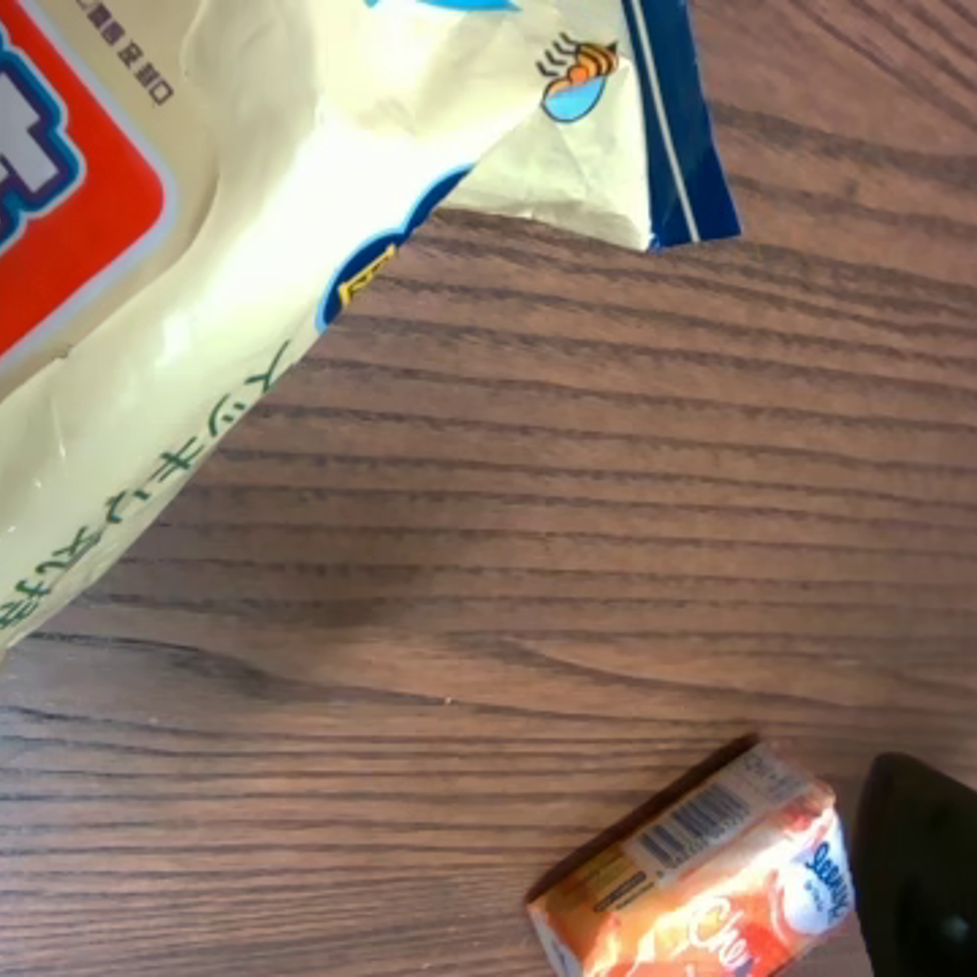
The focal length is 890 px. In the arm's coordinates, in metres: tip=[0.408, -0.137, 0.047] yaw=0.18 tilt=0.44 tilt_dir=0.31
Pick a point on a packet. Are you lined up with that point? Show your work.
Packet: at (717, 891)
Spot straight below the gripper: (221, 575)
Error right in the picture ≈ 0.103 m
Error up in the picture ≈ -0.092 m
Picture right, in the arm's axes = (cos(yaw), sin(yaw)) = (cos(0.18), sin(0.18)) = (0.984, 0.179)
Picture up, in the arm's axes = (-sin(yaw), cos(yaw)) = (-0.179, 0.984)
Move = error right × picture right + error up × picture up = 0.103 × (0.984, 0.179) + (-0.092) × (-0.179, 0.984) = (0.118, -0.072) m
New position = tip + move = (0.408, -0.137) + (0.118, -0.072) = (0.526, -0.209) m
Distance to move = √(0.118² + (-0.072)²) = 0.138 m
Lined up (within 0.02 m)? 0.138 ≥ 0.02, so no
